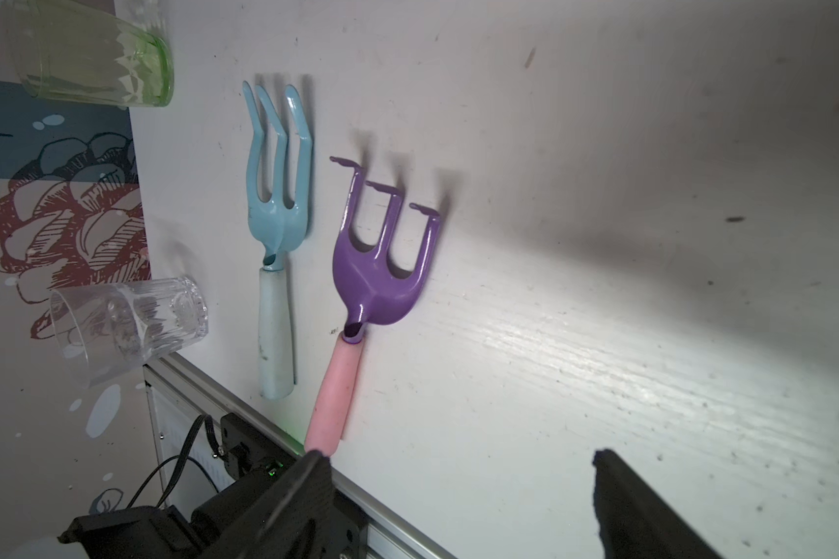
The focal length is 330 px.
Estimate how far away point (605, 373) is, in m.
0.16
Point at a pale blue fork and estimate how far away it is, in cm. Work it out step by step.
Pixel: (276, 224)
Edges: (277, 114), (288, 394)
Apparent size = √((288 − 277)² + (394 − 114)²) = 280 px
Real size ≈ 19.8 cm
Depth = focal length × real size / apparent size = 330 × 19.8 / 280 = 23.3 cm
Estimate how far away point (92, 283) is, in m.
0.39
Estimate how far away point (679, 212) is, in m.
0.13
